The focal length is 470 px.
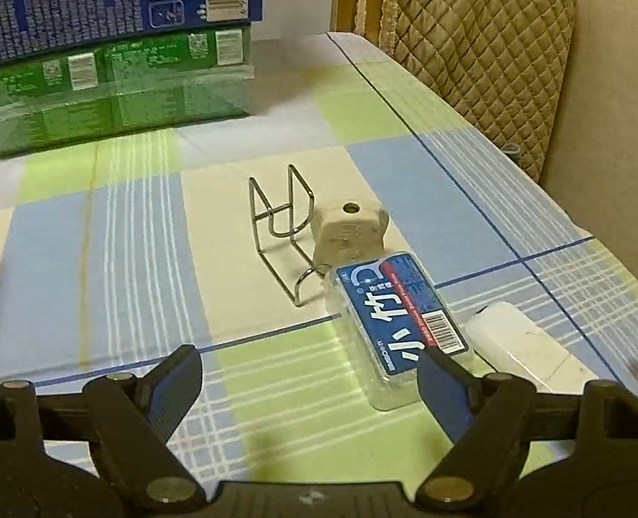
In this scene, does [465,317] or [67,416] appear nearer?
[67,416]

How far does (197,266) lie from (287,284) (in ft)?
0.20

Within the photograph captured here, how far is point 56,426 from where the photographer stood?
0.273 feet

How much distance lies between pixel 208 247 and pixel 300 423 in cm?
14.1

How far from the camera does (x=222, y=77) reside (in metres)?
0.40

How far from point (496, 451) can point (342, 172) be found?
332mm

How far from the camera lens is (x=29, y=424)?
0.237ft

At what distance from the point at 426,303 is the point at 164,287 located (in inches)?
6.29

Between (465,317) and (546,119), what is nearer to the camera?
(465,317)

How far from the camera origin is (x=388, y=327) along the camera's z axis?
240 millimetres

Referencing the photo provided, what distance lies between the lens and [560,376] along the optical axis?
0.777 ft

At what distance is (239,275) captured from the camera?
0.989ft

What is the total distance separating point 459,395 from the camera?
109mm

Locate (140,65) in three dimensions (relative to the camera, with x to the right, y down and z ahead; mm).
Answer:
(-153, -165, 365)

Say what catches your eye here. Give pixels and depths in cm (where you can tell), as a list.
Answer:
- wire rack (282, 230)
- flat white case (523, 346): 25.2 cm
- beige plug adapter (349, 230): 27.7 cm
- blue label (394, 327): 24.0 cm

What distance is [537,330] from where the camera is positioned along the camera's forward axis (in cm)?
26.0

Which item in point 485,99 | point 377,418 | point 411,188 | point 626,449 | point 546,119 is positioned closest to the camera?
point 626,449

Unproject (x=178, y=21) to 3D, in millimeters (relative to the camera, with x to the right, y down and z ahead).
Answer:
(-118, -198, 350)
